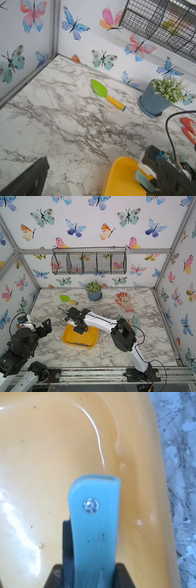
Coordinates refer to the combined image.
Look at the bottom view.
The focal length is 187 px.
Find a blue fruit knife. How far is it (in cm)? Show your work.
Position in the image: (94, 523)
Edges: (73, 555), (115, 557)
Size in the image = sqrt((115 - 73)**2 + (557 - 555)**2) = 42 px
True size ~ 1.7 cm
Distance = focal length * true size / size in the image = 187 * 1.7 / 42 = 7.6 cm
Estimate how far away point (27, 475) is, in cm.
14.7
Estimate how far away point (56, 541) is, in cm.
15.8
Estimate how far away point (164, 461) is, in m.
0.156
